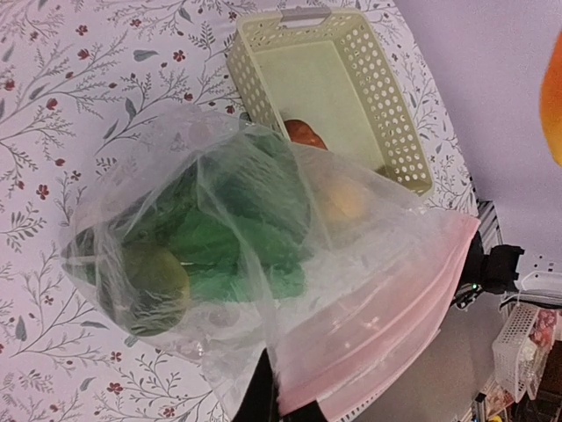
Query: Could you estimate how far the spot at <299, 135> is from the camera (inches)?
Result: 13.4 in.
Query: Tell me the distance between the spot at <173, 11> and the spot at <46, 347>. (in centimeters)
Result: 46.0 cm.
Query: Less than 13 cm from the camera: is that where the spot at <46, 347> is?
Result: No.
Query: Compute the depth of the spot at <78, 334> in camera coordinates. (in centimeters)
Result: 27.4 cm.
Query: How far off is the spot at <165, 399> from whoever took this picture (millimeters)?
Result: 308 mm.
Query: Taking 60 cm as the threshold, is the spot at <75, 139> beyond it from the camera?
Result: No.
